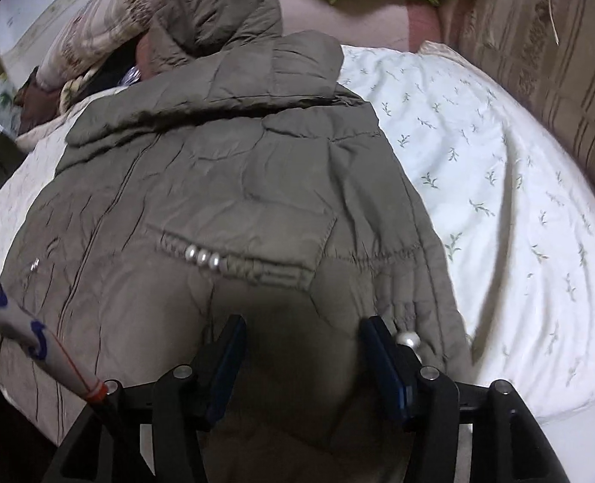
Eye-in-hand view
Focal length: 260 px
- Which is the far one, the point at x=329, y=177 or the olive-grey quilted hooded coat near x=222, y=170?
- Looks like the olive-grey quilted hooded coat near x=222, y=170.
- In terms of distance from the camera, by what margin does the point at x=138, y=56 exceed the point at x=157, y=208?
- 31.9 cm behind.
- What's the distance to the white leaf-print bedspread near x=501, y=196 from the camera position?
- Estimated at 18.3 cm.
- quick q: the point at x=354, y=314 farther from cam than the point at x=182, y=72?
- no
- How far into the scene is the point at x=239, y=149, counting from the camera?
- It's about 21.3 cm away.
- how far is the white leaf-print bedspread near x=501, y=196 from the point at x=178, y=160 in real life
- Roughly 29.9 cm.
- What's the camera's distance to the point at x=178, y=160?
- Roughly 22.2 cm from the viewpoint.
